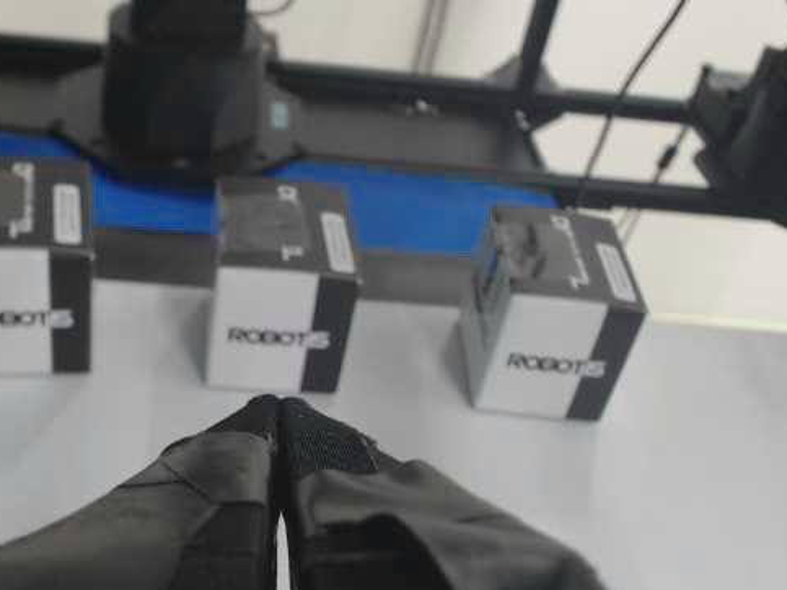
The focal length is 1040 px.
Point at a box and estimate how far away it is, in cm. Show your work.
Pixel: (18, 224)
Edges: (17, 158), (17, 372)
Size in pixels = 372 − 158 = 214 px
Real size ≈ 7.7 cm
Depth = focal length × real size / size in pixels = 1040 × 7.7 / 214 = 37.4 cm
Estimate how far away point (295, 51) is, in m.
1.673
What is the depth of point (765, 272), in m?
2.101
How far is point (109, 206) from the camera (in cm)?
74.1
